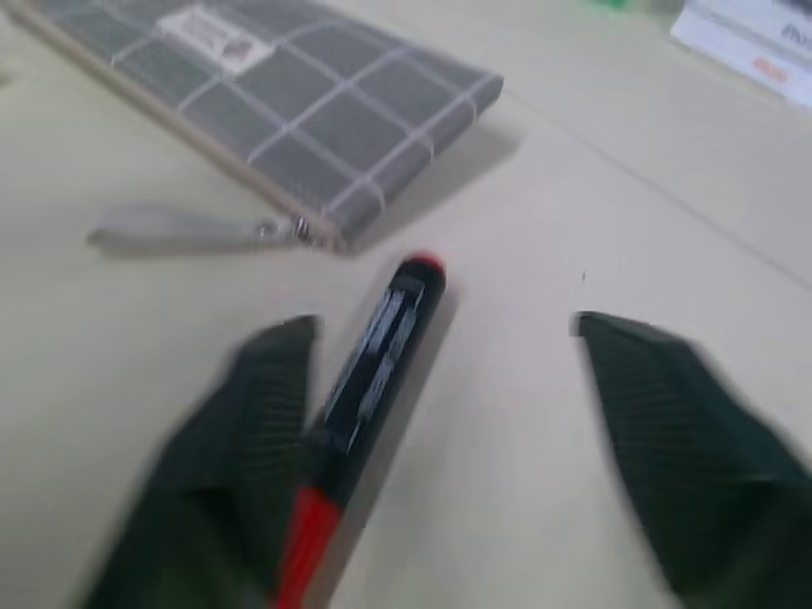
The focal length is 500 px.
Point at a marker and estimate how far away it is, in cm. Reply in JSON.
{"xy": [345, 432], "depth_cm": 13.7}
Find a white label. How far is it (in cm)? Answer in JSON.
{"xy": [223, 43], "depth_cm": 23.3}
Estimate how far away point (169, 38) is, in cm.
23.0
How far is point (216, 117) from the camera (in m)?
0.205
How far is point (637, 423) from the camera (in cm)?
7.9
